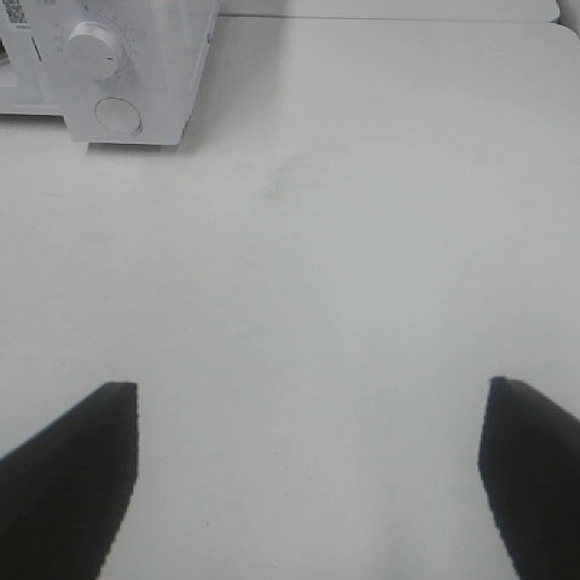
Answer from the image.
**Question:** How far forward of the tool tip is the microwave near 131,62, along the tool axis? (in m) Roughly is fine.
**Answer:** ~0.38m.

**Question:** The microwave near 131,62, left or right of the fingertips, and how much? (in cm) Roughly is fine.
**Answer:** Left by 13cm.

